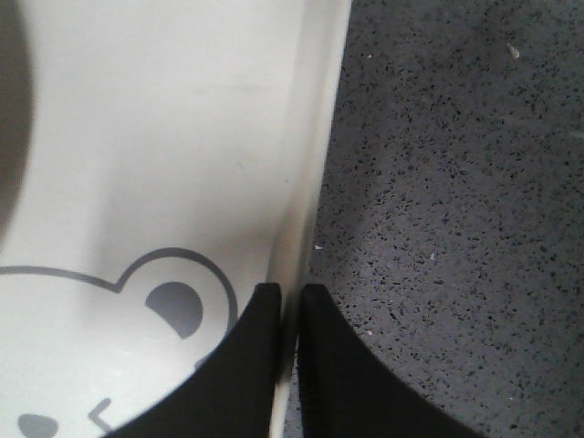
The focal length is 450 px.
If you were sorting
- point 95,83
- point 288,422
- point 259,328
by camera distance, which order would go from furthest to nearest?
1. point 288,422
2. point 95,83
3. point 259,328

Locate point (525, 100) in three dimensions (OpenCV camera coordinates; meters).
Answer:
(0.127, -0.058, 0.249)

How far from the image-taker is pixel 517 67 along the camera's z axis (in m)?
0.251

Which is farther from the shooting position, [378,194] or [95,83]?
[378,194]

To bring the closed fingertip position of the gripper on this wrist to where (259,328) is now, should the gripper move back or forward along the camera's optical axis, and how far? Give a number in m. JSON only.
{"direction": "back", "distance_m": 0.029}

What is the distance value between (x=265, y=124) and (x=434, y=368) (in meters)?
0.166

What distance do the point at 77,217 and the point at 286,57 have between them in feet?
0.271

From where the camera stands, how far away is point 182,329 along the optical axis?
141mm

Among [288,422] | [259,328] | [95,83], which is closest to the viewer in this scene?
[259,328]

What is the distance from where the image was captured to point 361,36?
0.837ft

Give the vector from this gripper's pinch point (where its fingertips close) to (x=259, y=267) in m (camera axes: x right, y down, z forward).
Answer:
(-0.010, -0.010, 0.024)

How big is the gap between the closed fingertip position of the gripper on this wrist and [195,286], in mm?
40

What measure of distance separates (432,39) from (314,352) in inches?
8.68

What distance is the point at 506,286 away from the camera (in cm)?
24.0

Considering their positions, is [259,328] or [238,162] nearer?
[259,328]

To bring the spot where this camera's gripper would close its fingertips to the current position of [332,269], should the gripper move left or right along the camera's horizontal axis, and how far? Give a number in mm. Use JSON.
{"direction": "right", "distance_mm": 22}

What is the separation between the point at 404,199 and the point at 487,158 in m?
0.050

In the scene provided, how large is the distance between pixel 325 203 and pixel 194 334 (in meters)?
0.124

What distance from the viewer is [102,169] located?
14.2 cm

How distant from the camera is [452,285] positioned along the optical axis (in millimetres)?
241

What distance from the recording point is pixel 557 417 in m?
0.233

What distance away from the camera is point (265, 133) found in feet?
0.476

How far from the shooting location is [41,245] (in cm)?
14.2

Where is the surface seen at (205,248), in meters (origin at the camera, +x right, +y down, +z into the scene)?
(-0.028, 0.014, 0.145)

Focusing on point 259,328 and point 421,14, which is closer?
point 259,328

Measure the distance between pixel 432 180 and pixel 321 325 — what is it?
17.3cm

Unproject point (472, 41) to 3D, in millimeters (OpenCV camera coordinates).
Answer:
(100, -92, 253)
